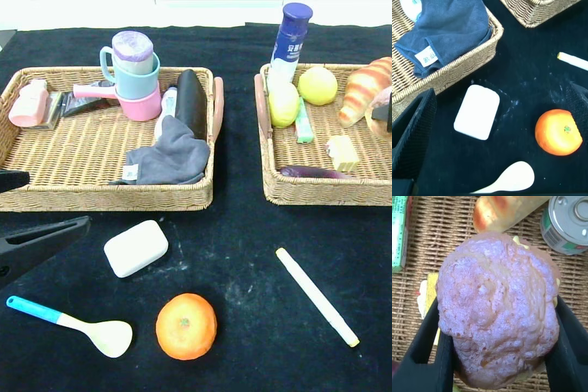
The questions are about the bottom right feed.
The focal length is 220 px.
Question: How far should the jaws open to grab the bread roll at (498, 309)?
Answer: roughly 4.3 cm

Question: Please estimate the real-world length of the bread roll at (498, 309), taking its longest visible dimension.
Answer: roughly 6.3 cm

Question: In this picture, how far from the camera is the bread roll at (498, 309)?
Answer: roughly 7.5 cm

